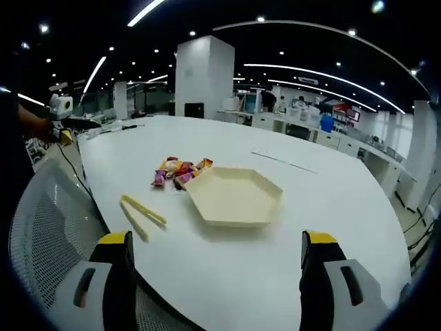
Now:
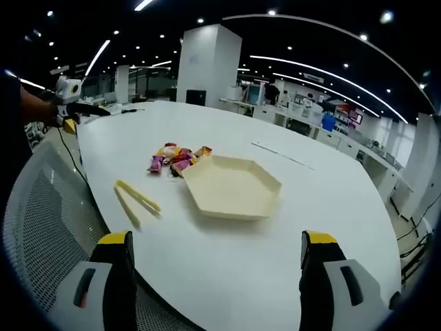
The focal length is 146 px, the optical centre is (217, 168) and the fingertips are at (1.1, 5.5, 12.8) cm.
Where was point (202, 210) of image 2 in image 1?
[206, 220]
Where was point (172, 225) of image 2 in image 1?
[178, 236]
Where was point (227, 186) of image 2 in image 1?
[229, 196]
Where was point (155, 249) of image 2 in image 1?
[162, 260]
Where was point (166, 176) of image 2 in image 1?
[170, 190]
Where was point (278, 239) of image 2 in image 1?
[281, 244]
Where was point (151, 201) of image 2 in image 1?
[156, 214]
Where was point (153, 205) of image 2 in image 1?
[158, 218]
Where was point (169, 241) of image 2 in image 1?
[175, 251]
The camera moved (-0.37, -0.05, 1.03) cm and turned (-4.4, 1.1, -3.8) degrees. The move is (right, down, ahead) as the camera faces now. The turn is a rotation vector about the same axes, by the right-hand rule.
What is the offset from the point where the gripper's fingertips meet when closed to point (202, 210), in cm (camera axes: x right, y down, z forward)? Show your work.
Match in image 1: (206, 220)
Lens distortion: small
Corrected for the turn = (206, 220) rotated by (4.4, -1.1, 3.8) degrees = (200, 207)
Shift in y = 207 - 210 = -3 px, too small to triangulate
Estimated depth ≈ 22.7 cm
Right of the camera ≈ -2.4 cm
Down from the camera ≈ 6.8 cm
Offset = (right, down, depth) - fingertips = (-2.4, 6.8, 22.7) - (1.1, 5.5, 12.8) = (-3.5, 1.3, 9.9) cm
Would the fingertips close on that exact spot? no
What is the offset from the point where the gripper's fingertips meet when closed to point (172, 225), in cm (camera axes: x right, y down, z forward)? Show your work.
Match in image 1: (178, 236)
Lens distortion: small
Corrected for the turn = (178, 236) rotated by (4.4, -1.1, 3.8) degrees = (172, 220)
Shift in y = 220 - 225 = -5 px, too small to triangulate
Estimated depth ≈ 22.1 cm
Right of the camera ≈ -7.4 cm
Down from the camera ≈ 9.6 cm
Offset = (right, down, depth) - fingertips = (-7.4, 9.6, 22.1) - (1.1, 5.5, 12.8) = (-8.5, 4.1, 9.3) cm
Would the fingertips close on that exact spot? no
